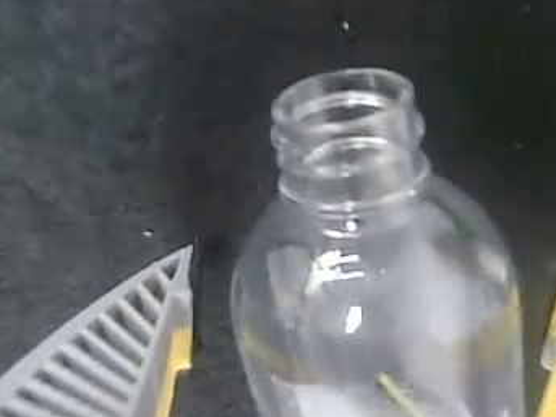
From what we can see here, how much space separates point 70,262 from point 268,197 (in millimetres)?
39

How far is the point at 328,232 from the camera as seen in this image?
113 mm

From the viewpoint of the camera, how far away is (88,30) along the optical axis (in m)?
0.12

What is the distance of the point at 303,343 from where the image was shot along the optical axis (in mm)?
113

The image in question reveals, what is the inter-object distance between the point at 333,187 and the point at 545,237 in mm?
49

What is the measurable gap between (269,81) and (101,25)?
2.8cm

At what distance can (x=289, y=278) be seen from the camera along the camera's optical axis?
0.12 m

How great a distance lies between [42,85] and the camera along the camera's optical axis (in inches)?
4.69

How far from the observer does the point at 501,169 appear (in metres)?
0.13

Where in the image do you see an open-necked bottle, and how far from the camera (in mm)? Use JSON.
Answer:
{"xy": [370, 348], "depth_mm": 110}

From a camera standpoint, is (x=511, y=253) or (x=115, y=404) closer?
(x=115, y=404)

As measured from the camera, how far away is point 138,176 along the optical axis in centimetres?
12.8

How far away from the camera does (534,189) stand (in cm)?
13.2

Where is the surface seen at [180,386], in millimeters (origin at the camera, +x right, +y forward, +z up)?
(-20, 152, -36)

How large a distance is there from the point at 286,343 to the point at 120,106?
0.154ft

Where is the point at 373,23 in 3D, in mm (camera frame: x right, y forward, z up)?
(15, 116, 30)
